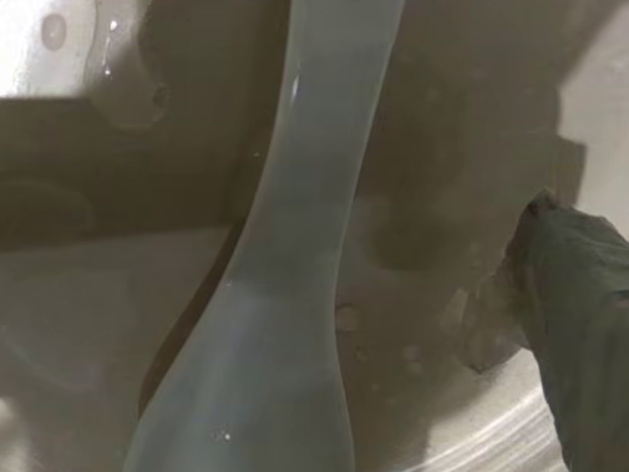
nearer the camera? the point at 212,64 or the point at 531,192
The point at 212,64
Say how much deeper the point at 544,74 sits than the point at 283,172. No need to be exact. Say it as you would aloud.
Two centimetres
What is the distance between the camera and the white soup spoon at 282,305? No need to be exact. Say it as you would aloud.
Thirteen centimetres
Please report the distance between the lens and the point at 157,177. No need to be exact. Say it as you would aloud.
Thirteen centimetres
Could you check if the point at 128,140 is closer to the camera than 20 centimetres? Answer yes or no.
Yes
